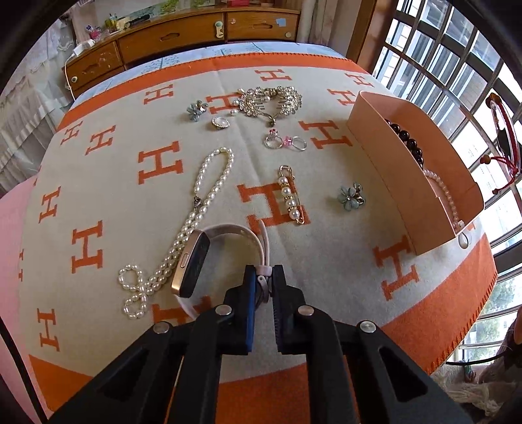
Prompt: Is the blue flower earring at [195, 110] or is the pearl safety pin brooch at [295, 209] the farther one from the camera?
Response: The blue flower earring.

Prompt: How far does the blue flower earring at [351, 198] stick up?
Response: 1.6 centimeters.

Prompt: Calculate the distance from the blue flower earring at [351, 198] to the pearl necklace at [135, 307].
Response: 18.7 centimeters.

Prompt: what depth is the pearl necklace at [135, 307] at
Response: 11.6 centimeters.

